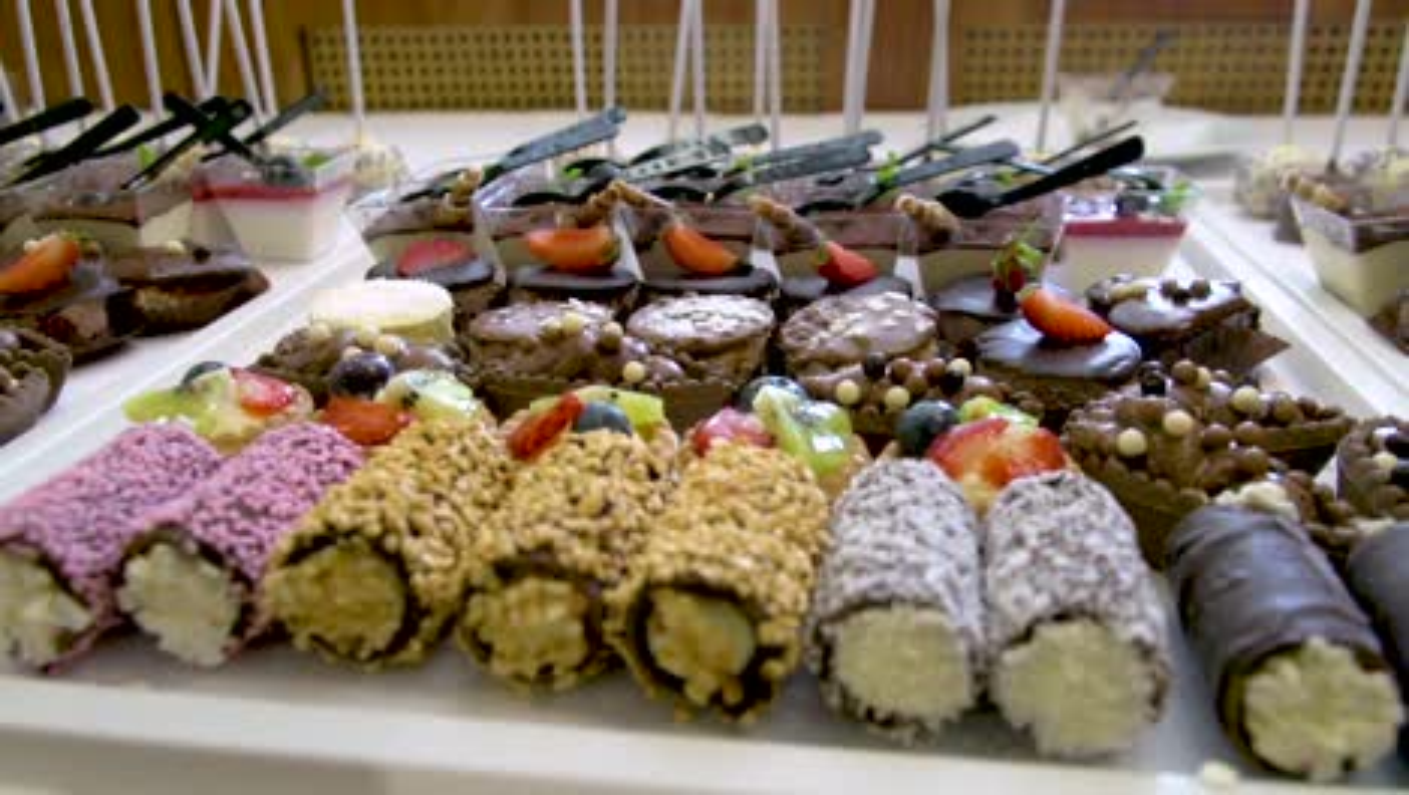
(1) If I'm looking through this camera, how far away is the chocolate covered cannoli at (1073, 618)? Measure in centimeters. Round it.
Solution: 39 centimeters
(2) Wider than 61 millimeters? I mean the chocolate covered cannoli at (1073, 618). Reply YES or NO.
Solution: NO
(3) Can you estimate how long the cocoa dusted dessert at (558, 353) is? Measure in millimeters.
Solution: 59 millimeters
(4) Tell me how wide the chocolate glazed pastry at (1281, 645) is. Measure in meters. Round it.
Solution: 0.03 meters
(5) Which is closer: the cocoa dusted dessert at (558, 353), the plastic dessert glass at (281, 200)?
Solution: the cocoa dusted dessert
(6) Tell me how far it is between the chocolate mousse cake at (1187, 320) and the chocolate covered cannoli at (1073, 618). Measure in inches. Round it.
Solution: 7 inches
